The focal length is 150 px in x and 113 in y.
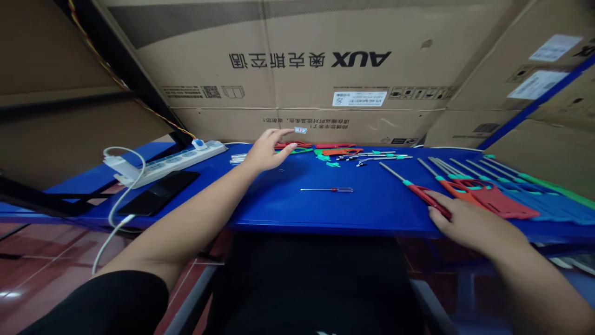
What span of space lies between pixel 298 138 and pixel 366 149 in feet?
0.840

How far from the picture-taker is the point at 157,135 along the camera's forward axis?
18.55 inches

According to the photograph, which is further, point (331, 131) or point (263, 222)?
point (331, 131)

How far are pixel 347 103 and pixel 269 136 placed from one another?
279 mm

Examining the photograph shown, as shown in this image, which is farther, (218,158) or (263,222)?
(218,158)

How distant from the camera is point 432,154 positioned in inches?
20.43

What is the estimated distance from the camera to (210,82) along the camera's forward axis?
41.0 cm

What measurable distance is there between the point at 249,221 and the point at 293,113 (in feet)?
1.393

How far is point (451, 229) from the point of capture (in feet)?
0.829

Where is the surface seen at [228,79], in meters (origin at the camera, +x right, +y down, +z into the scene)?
(-0.201, -0.313, 0.403)

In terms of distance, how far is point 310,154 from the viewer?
1.652 feet

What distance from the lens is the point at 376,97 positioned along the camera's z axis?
1.379 feet

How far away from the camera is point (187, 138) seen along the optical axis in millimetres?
577

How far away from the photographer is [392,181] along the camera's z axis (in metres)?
0.391

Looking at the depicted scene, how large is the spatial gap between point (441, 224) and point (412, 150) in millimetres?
380

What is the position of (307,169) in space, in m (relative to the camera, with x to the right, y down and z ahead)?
(0.015, 0.006, 0.436)

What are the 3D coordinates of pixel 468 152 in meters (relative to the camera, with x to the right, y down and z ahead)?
(0.588, -0.068, 0.532)

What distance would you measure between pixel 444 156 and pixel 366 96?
37.6 centimetres

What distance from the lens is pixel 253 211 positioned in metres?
0.339

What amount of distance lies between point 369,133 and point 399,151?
13.9cm
